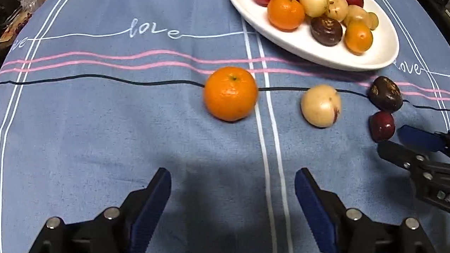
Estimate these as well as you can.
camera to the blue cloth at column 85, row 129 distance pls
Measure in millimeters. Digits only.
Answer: 169
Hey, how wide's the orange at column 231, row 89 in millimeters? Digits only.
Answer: 43
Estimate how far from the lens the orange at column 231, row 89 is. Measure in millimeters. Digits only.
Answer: 168
